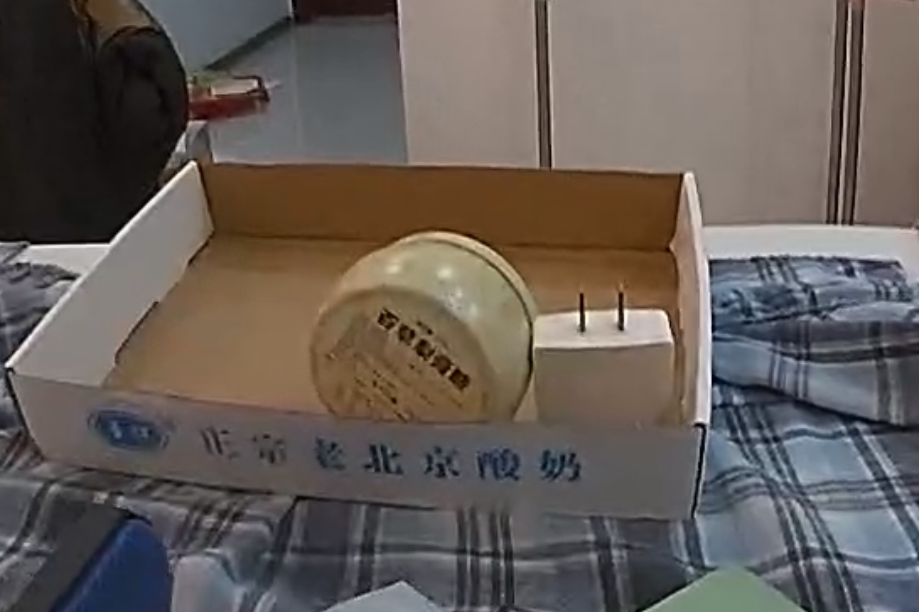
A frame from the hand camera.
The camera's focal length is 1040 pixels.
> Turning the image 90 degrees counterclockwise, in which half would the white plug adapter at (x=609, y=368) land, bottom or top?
top
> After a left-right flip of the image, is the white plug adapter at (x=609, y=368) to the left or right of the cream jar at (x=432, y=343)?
left
